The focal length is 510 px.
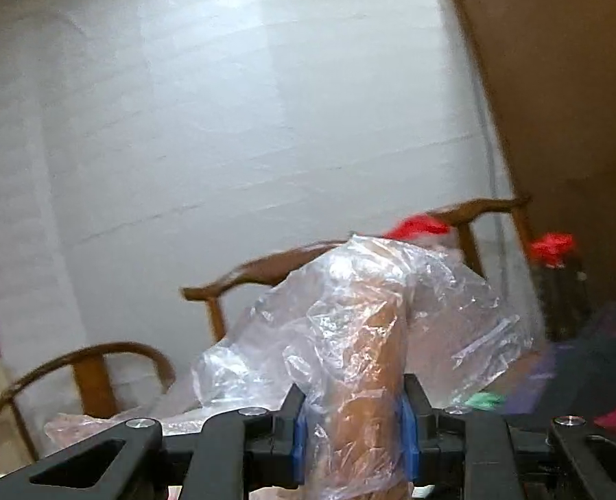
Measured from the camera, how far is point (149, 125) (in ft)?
4.903

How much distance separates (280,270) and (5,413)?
969 millimetres

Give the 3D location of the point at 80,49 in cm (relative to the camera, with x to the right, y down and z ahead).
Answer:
(-76.3, -66.5, 149.5)

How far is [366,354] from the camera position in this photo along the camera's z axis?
147 millimetres

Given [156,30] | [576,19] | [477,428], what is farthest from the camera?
[156,30]

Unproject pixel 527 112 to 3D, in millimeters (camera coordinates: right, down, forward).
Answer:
(647, -415, 1395)

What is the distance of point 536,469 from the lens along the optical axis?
0.085m

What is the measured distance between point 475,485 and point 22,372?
1772mm

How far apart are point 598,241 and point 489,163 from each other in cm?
49.4

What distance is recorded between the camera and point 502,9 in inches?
52.12

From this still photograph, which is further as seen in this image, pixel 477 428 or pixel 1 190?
pixel 1 190

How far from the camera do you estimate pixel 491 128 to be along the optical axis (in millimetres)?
1600

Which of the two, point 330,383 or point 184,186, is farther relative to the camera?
point 184,186

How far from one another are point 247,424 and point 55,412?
1.665 m

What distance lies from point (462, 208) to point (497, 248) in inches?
11.39

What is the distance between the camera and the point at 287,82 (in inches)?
59.05

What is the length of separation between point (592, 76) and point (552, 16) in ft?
0.662

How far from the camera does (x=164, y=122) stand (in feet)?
4.896

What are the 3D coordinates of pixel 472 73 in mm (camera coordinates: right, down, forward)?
(544, -602, 1601)

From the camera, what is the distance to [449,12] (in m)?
1.600

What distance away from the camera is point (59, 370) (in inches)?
57.24

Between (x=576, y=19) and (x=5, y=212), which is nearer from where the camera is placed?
(x=576, y=19)

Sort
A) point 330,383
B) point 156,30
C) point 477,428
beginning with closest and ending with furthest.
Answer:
point 477,428 < point 330,383 < point 156,30
